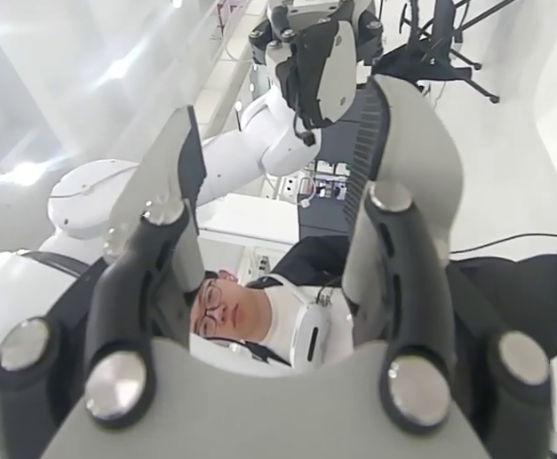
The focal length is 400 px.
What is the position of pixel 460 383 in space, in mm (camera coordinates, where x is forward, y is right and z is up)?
(73, 29, -22)

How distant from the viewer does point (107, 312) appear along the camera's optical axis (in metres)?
0.07

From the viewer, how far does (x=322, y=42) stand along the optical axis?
0.19 metres

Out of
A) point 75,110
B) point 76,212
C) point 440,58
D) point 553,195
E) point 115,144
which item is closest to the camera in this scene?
point 76,212

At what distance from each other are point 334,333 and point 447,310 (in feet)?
3.09

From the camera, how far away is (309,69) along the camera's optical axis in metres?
0.19

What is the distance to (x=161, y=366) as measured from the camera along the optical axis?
2.79 inches

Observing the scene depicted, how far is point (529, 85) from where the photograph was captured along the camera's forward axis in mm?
1979

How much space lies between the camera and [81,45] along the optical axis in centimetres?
338.8

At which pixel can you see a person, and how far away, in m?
[224, 302], 0.980 m

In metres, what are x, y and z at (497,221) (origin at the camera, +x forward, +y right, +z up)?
(2.464, 1.302, 0.079)

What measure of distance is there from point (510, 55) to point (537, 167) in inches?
29.86

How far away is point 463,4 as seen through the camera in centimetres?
259.4

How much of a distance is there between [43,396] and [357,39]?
0.22 m

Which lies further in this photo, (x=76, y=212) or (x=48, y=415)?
(x=76, y=212)

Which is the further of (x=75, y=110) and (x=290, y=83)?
(x=75, y=110)

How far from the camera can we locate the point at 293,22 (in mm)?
225

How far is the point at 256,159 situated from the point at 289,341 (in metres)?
0.61
